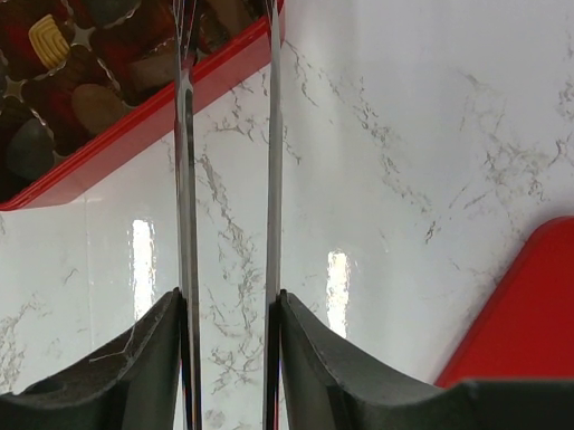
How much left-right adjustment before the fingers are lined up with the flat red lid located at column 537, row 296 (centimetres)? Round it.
I'd say 17 cm right.
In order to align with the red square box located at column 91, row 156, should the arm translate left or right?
Pretty sure it's left.
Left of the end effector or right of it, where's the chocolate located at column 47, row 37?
It's left for the chocolate located at column 47, row 37.
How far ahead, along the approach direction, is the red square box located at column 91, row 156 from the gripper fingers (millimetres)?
Approximately 86 mm.
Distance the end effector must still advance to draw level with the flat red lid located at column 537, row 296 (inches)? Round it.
2 in ahead.
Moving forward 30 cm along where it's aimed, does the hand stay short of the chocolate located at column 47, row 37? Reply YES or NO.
NO
